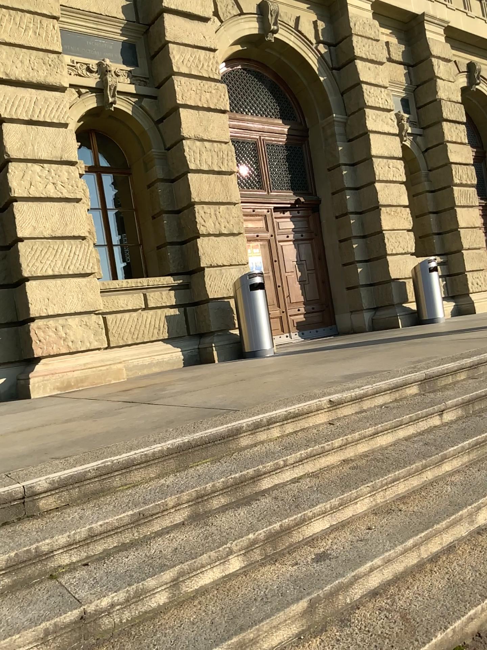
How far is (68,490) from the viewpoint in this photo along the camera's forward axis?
7.56ft

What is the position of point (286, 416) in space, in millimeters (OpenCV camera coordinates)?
(255, 566, 3100)

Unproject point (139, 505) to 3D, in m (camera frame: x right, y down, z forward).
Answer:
(-0.43, 0.77, 2.23)

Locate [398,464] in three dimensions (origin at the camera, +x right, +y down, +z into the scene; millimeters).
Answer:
(772, 726, 2668)

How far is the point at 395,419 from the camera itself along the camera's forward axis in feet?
10.7

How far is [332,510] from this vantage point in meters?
2.36

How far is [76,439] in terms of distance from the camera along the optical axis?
275 centimetres

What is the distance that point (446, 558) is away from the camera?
85.8 inches

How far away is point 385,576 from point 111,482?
1197 mm

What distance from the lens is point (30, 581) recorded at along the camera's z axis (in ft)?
6.07

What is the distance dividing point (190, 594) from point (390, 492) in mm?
1070

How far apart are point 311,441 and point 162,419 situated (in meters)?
0.86

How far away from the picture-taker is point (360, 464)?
268 centimetres

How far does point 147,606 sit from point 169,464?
0.78m

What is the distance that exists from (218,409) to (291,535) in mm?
1126

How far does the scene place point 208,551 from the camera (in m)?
2.01

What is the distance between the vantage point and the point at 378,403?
342 cm
